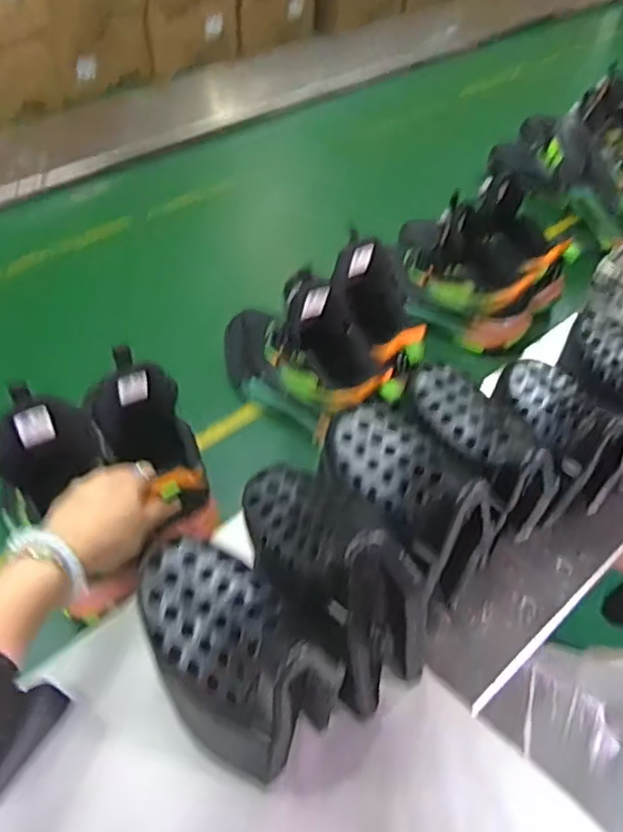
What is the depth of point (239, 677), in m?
0.36
